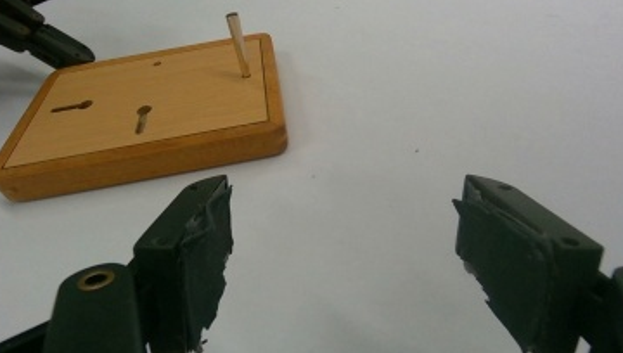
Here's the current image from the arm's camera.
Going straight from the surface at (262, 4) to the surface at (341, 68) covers 15.3 centimetres.
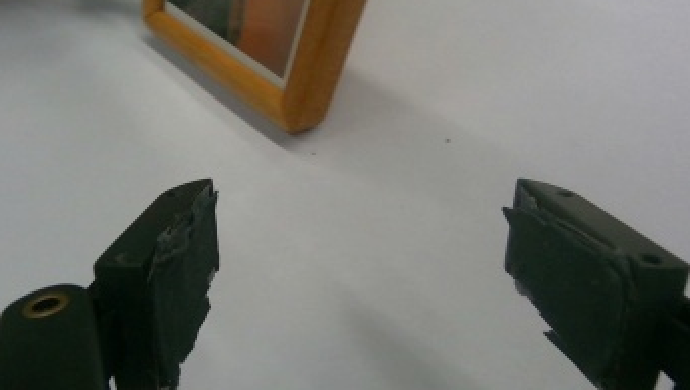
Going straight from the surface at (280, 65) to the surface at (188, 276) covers 12.7 centimetres.
